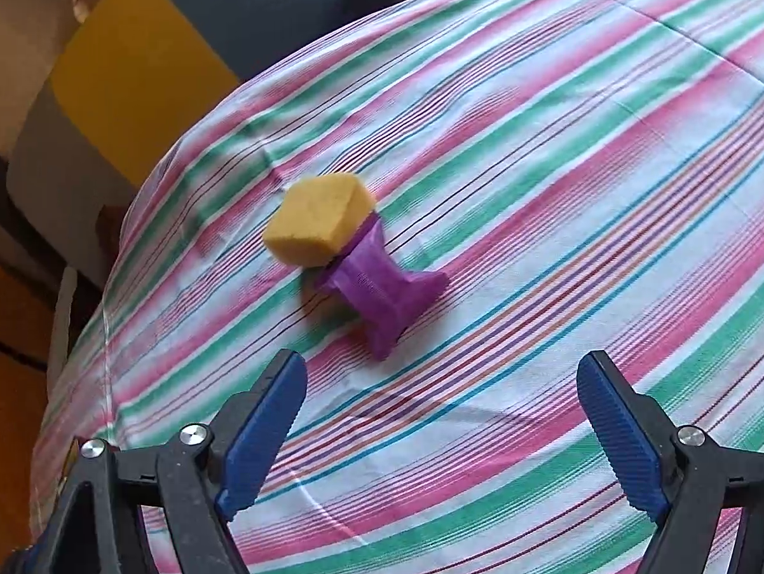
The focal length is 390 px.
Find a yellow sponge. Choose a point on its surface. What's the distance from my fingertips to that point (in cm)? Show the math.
Where the fingertips would meet: pixel (444, 353), depth ≈ 12.9 cm
Yellow sponge: pixel (325, 210), depth ≈ 22.1 cm
Forward = object depth - fingertip depth = 22.1 - 12.9 = 9.2 cm
Right of the fingertips ≈ -6.9 cm
Down from the fingertips ≈ -5.7 cm
Distance = √(forward² + right² + down²) = √(9.2² + (-6.9)² + (-5.7)²) = 12.8 cm
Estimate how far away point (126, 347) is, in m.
0.33
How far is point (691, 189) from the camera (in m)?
0.17
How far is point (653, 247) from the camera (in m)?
0.17
